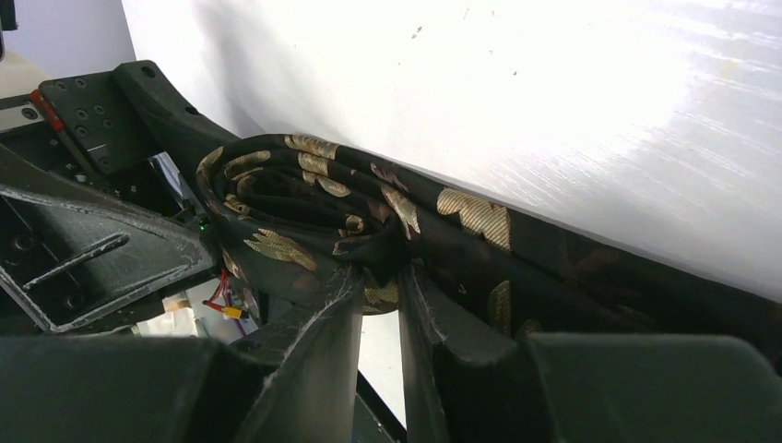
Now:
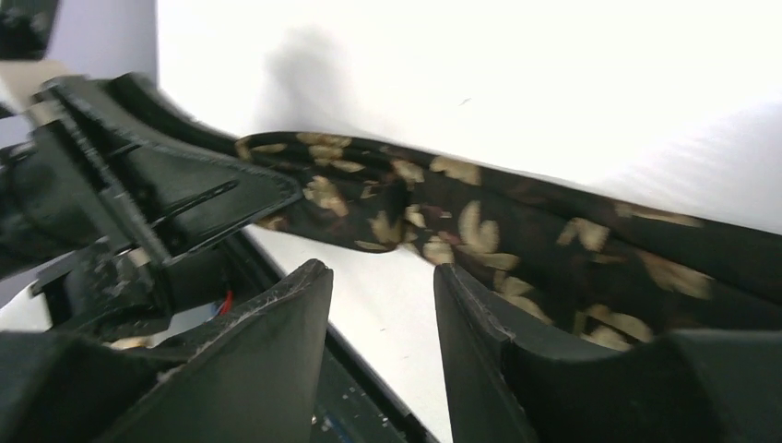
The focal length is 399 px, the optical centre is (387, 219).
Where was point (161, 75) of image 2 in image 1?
[131, 27]
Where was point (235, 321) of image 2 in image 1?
on the gripper
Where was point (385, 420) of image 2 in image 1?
[380, 425]
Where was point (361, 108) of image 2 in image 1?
[301, 53]
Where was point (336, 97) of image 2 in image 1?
[274, 40]
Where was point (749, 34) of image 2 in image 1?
out of view
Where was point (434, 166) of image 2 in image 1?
moved
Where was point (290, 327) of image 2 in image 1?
on the gripper
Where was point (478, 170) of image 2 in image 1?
moved
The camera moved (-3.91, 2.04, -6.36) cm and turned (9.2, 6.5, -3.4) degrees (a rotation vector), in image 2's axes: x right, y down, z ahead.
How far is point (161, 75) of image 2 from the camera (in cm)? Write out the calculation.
Same point in image 1: (131, 27)
Lens distortion: small
Without the rotation = (131, 27) rotated by (-9.2, -6.5, 3.4) degrees = (93, 73)
Disparity in x = 93 − 161 = -68 px
Pixels from centre = 93 − 387 = -294 px
Depth = (focal length × move right − pixels from centre × move ahead) / disparity = (399 × (-3.91) − (-294) × (-6.36)) / (-68) = (-1560.09 − 1869.84) / (-68) = -3429.93 / (-68) = 50.4 cm
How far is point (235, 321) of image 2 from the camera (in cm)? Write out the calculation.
Same point in image 1: it moves with the camera, so can't triangulate
Estimated depth ≈ 8.6 cm
